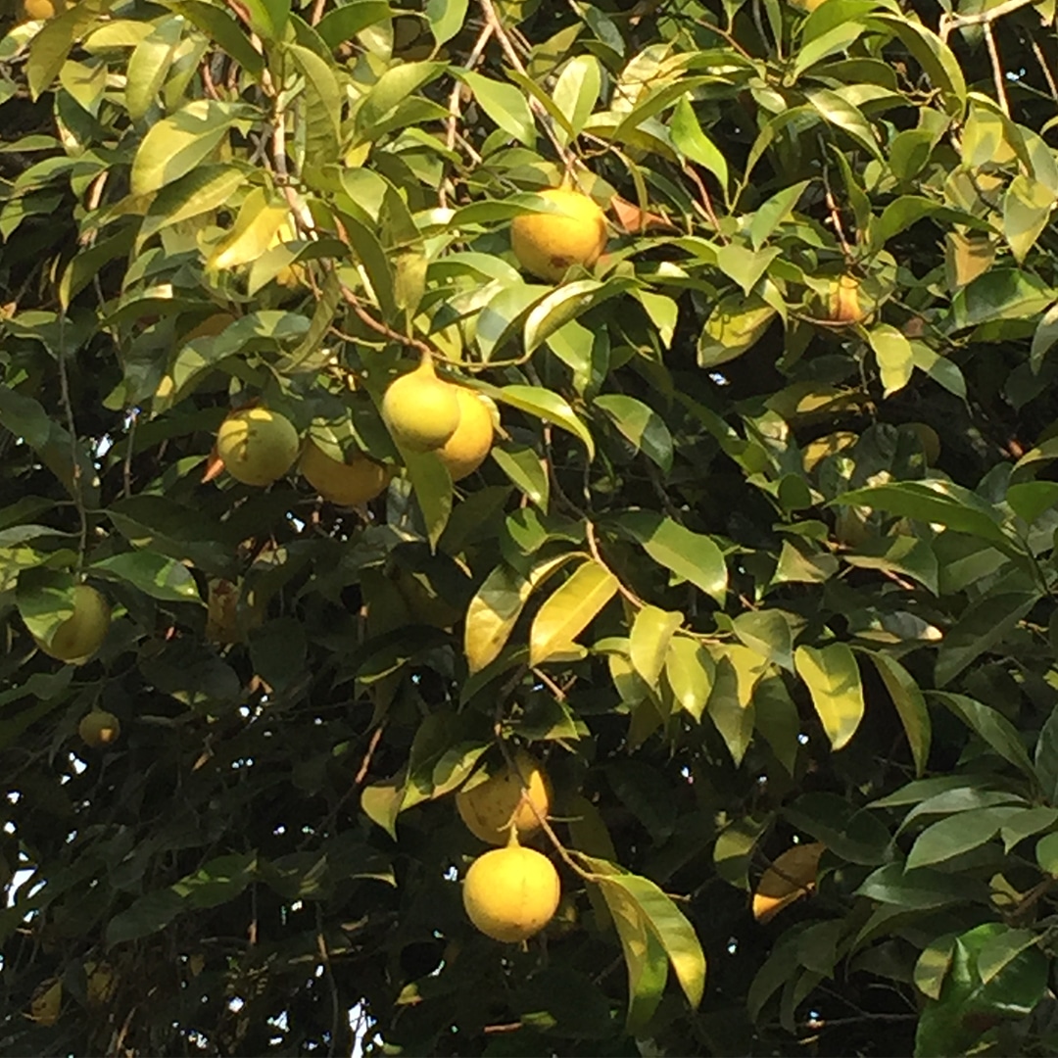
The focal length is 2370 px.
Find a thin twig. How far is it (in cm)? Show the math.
Location: (73, 446)
Edges: (61, 312), (83, 566)
Apparent span = sqrt((83 - 61)**2 + (566 - 312)**2) = 255 px
True span ~ 15.6 cm
Depth = focal length * true span / apparent span = 2370 * 15.6 / 255 = 145.0 cm
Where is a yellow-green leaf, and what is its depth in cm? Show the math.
Location: (833, 689)
Edges: (820, 648), (847, 741)
Apparent span = sqrt((847 - 820)**2 + (741 - 648)**2) = 97 px
True span ~ 5.8 cm
Depth = focal length * true span / apparent span = 2370 * 5.8 / 97 = 141.7 cm
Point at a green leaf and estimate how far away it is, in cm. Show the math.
Location: (935, 507)
Edges: (843, 493), (1017, 542)
Apparent span = sqrt((1017 - 843)**2 + (542 - 493)**2) = 181 px
True span ~ 10.1 cm
Depth = focal length * true span / apparent span = 2370 * 10.1 / 181 = 132.2 cm
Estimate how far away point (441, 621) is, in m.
1.56
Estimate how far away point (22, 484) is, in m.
1.87
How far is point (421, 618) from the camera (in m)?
1.56
